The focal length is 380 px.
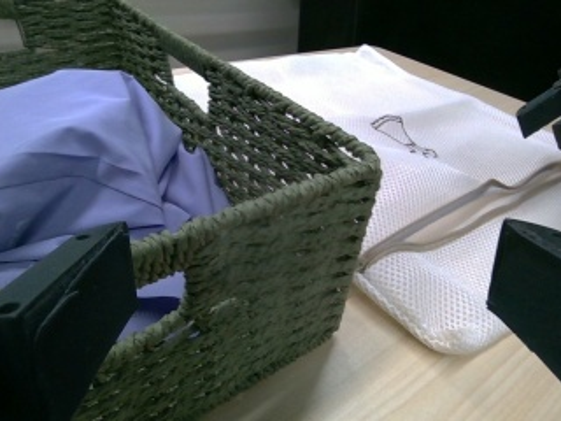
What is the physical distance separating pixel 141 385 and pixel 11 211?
4.51 inches

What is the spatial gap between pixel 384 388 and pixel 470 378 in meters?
0.052

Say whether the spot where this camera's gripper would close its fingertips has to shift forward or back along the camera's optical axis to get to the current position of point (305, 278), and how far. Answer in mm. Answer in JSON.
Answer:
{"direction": "forward", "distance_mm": 58}

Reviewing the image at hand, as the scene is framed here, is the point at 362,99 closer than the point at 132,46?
No

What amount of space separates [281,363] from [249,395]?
0.023 metres

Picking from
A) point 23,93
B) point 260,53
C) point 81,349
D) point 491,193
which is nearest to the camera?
point 81,349

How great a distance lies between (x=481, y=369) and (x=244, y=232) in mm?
180

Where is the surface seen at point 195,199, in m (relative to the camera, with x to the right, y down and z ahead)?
(-0.060, -0.008, 0.266)

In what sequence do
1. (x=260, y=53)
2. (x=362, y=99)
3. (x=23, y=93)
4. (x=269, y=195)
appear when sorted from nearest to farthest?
(x=269, y=195)
(x=23, y=93)
(x=362, y=99)
(x=260, y=53)

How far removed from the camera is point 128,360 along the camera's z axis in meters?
0.134

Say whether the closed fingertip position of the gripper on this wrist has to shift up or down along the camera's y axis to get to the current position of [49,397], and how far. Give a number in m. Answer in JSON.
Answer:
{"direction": "down", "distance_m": 0.023}

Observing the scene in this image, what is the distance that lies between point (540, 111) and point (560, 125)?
0.046m

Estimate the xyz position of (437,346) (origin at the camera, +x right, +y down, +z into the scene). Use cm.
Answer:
(9.2, 8.0, 22.5)

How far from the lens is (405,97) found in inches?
20.56

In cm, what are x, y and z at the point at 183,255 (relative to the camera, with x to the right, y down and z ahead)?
(-3.0, 1.4, 11.6)

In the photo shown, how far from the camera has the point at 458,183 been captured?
0.327 metres

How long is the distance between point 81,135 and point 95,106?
0.038 meters

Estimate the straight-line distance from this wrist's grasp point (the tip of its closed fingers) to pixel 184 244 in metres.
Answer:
0.036

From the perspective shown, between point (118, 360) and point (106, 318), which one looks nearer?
point (106, 318)

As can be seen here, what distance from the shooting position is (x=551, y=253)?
0.249 feet

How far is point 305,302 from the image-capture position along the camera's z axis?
0.605 ft

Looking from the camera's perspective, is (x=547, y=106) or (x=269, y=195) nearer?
(x=269, y=195)

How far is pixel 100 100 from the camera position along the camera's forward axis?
24.6cm

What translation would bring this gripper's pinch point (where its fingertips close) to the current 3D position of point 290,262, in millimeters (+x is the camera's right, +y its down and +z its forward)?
(-4, 14, 43)

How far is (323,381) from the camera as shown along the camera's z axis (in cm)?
20.5

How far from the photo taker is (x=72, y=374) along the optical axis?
68 millimetres

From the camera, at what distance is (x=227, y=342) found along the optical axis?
0.165m
